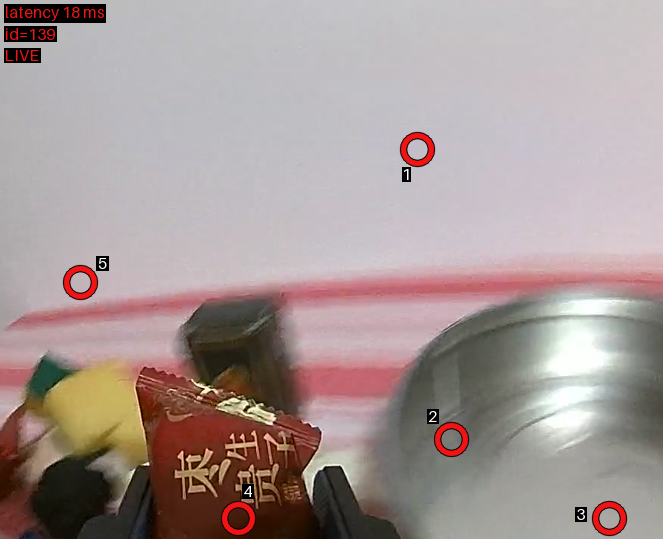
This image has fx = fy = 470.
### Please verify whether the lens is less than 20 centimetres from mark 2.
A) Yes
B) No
B

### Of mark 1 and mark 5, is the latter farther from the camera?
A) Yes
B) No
A

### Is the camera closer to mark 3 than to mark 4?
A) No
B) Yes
A

